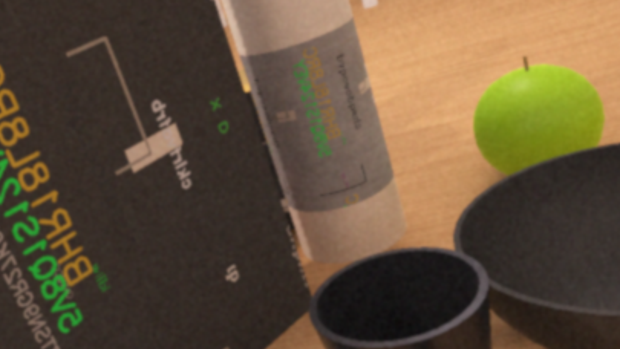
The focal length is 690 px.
How far does the box located at 26,120 lie from the point of view of this shot? -> 0.286 m
Distance from the spot at 138,277 to the box located at 26,120? -> 0.095 m
Determine whether the spot at 403,138 is positioned at a distance of less than 0.9 m from the camera. Return a boolean. -> true
